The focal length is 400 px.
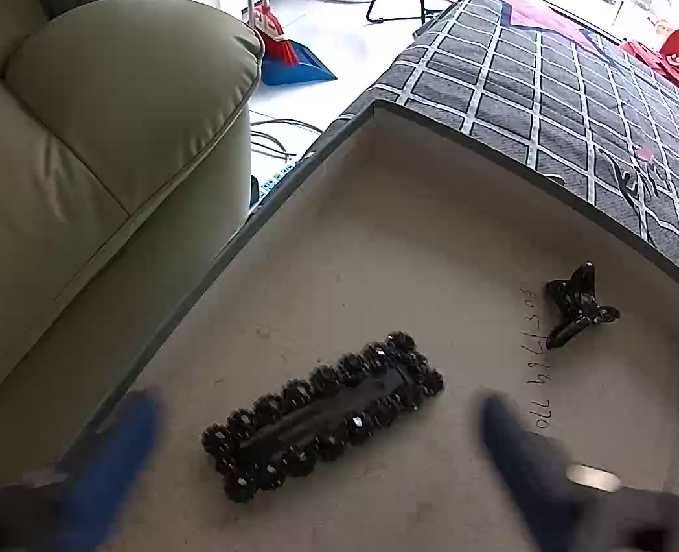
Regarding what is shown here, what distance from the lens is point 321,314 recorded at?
5.77 inches

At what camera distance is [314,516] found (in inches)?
4.35

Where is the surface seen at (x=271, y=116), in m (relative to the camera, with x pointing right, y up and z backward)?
(-0.187, 0.447, -1.047)

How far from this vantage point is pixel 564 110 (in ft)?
0.804

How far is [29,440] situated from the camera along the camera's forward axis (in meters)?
0.319

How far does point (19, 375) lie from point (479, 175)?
442 millimetres

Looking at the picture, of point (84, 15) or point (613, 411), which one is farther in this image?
point (84, 15)

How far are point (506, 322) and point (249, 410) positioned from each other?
0.103 meters

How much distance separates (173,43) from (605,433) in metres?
0.461

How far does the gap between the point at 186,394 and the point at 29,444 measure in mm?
383

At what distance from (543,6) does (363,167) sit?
18.03 inches

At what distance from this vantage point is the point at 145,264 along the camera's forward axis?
0.409 m

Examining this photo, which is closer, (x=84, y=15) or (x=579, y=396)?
(x=579, y=396)

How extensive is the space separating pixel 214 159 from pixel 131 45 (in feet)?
0.535

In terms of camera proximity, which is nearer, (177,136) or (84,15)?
(177,136)

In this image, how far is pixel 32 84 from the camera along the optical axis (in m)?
0.362

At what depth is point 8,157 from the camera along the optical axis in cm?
28.5

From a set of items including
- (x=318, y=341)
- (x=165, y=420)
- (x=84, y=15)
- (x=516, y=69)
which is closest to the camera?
(x=165, y=420)

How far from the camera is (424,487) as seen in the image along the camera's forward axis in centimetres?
11.8

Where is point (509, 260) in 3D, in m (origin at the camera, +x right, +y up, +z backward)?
(0.074, 0.007, -0.164)

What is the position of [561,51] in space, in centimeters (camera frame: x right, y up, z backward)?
(22.7, 22.6, -31.3)

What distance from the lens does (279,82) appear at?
109.9 cm

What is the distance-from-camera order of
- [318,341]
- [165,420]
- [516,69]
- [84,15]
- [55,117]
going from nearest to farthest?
[165,420] → [318,341] → [516,69] → [55,117] → [84,15]
